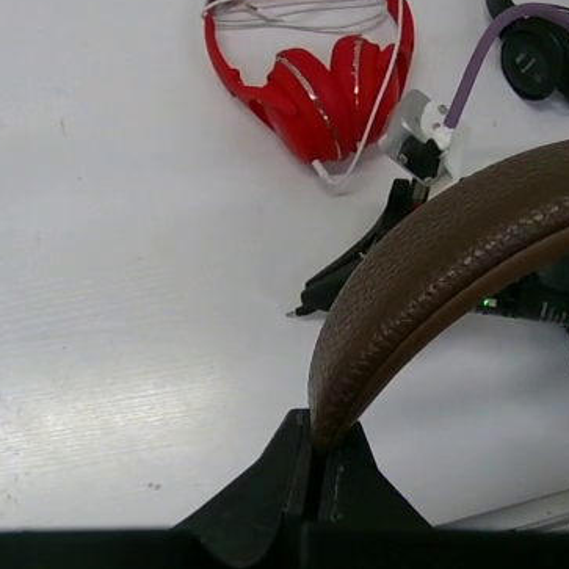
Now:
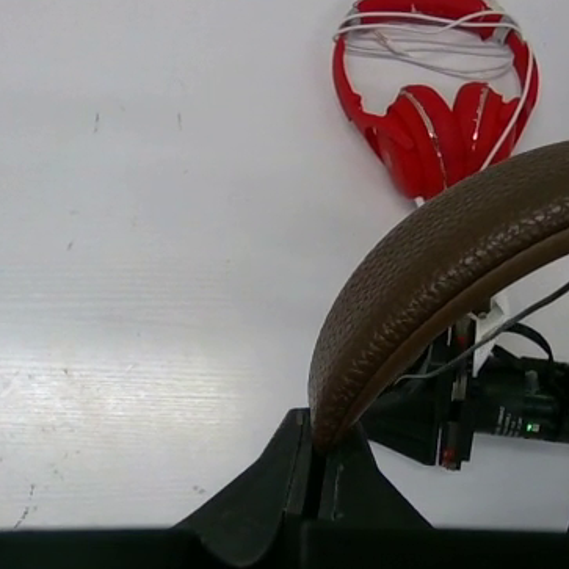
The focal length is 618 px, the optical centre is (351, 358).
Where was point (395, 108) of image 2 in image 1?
[274, 76]
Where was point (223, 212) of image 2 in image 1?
[125, 211]
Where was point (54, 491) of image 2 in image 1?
[11, 515]
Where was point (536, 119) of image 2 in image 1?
[419, 63]
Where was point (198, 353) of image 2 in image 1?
[127, 354]
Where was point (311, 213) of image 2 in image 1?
[213, 196]
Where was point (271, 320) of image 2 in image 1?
[194, 308]
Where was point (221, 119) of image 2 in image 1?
[105, 119]
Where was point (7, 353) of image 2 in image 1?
out of view
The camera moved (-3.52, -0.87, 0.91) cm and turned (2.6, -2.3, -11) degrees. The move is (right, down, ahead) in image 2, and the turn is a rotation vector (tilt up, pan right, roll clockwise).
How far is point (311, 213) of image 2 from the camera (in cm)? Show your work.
In image 1: (213, 196)
Lens distortion: small
Corrected for the turn = (213, 196) rotated by (-2.6, 2.3, 11) degrees = (270, 206)
Disparity in x = 270 - 311 = -41 px
Pixels from centre = 270 - 351 = -81 px
Depth = (focal length · move right - pixels from centre · move ahead) / disparity = (618 · (-3.52) - (-81) · 0.91) / (-41) = (-2175.36 - (-73.71)) / (-41) = -2101.65 / (-41) = 51.3 cm
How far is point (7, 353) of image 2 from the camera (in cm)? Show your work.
In image 1: out of view, so can't triangulate
Depth by eye ≈ 45.1 cm
